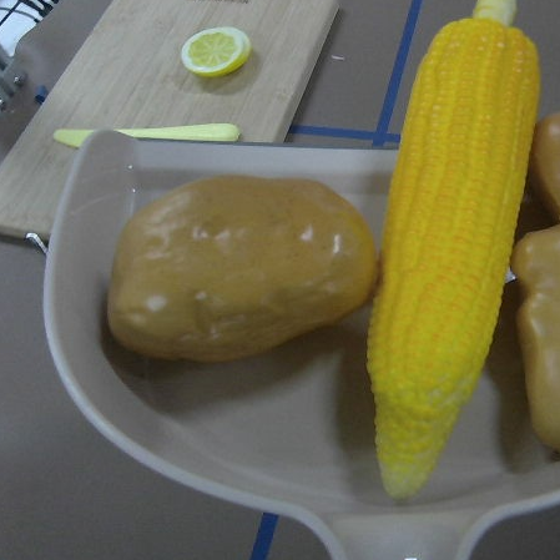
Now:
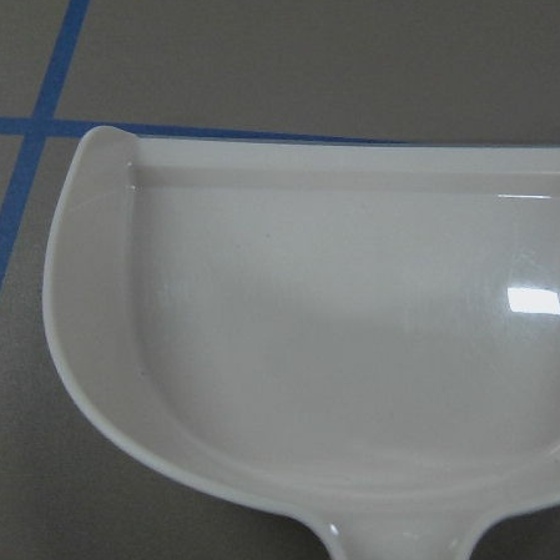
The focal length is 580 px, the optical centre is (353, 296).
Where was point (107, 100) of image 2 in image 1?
hidden
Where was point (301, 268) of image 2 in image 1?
hidden
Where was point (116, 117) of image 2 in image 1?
hidden
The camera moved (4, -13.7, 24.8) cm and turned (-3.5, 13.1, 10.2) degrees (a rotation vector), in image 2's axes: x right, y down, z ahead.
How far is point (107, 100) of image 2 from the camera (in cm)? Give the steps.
Same point in image 1: hidden, so can't triangulate
Depth ≈ 27.7 cm
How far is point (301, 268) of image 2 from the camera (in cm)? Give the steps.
Same point in image 1: hidden, so can't triangulate
Depth ≈ 23.7 cm
